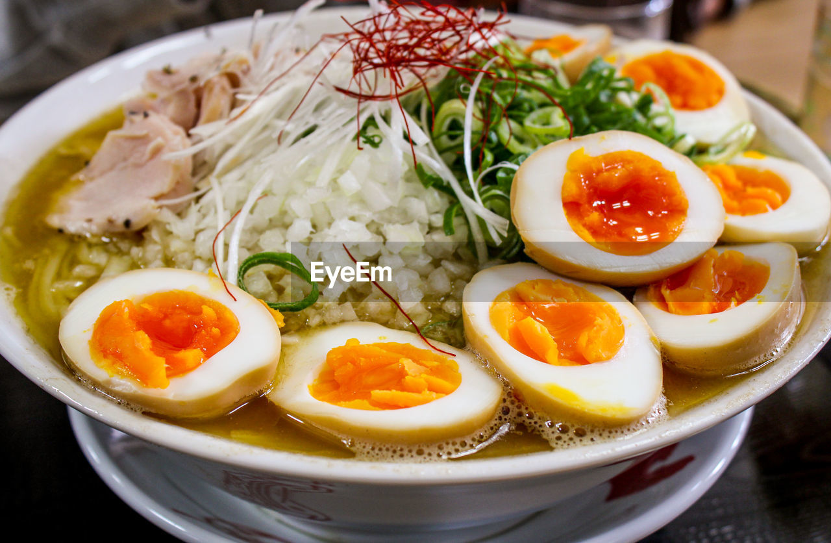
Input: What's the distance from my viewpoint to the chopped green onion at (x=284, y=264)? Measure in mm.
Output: Roughly 212 mm
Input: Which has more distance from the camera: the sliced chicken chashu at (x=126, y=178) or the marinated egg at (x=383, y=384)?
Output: The sliced chicken chashu
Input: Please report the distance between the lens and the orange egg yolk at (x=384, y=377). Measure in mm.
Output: Roughly 178 mm
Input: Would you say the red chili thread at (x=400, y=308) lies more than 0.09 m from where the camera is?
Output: Yes
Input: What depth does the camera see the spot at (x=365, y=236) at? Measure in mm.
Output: Roughly 215 mm
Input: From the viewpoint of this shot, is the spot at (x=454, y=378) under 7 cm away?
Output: No
